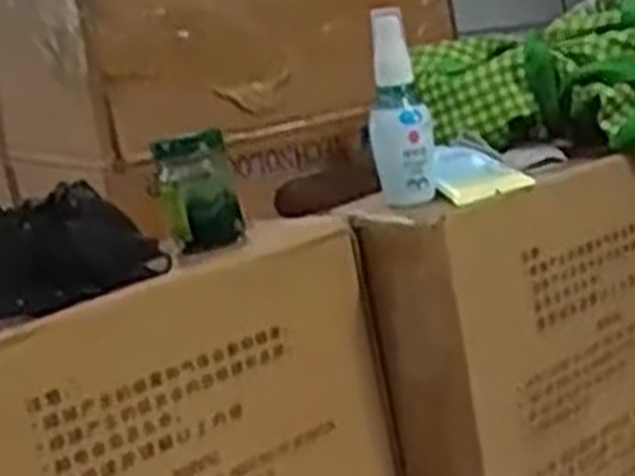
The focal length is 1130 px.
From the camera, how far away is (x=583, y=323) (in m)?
0.747

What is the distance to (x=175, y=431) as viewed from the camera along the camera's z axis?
0.624m

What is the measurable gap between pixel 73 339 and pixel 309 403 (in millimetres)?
158

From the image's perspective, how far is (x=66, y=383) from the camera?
58.0 centimetres

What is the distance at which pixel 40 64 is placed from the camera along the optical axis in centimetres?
111.2

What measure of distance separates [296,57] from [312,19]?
39 millimetres

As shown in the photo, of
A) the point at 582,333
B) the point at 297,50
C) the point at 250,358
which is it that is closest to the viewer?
the point at 250,358

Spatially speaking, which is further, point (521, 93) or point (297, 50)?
point (297, 50)

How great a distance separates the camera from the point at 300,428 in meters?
0.679

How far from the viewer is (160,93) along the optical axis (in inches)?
34.17

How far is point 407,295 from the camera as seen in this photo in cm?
68.7

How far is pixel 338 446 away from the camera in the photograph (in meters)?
0.696

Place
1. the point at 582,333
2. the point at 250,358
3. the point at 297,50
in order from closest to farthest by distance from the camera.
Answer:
1. the point at 250,358
2. the point at 582,333
3. the point at 297,50

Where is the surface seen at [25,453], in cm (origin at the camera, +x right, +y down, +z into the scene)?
(-13.9, 10.4, 56.4)

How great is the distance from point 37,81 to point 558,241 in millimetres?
604

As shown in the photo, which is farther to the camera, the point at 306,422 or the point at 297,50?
the point at 297,50

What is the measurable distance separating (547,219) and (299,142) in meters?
0.263

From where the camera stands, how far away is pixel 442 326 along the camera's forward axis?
0.667 m

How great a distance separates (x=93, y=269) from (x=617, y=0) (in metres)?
0.442

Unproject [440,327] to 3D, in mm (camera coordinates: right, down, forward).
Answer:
(73, 53, 667)

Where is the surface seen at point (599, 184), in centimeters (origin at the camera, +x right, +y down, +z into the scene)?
(18.9, -3.6, 74.6)

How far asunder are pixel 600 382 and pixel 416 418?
14.5cm

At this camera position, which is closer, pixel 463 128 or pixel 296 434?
pixel 296 434
